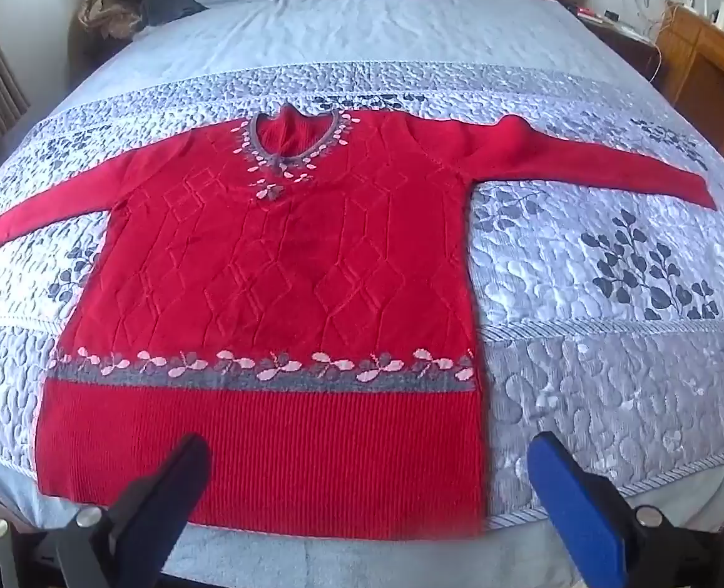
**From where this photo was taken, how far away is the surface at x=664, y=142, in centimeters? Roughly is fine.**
52

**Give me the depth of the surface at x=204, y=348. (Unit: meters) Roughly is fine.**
0.30

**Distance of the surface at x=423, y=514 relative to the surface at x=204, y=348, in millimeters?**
218

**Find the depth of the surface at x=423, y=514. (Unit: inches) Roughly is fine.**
9

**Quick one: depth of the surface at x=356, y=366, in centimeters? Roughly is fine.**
29

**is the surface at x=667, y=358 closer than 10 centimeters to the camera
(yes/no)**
No

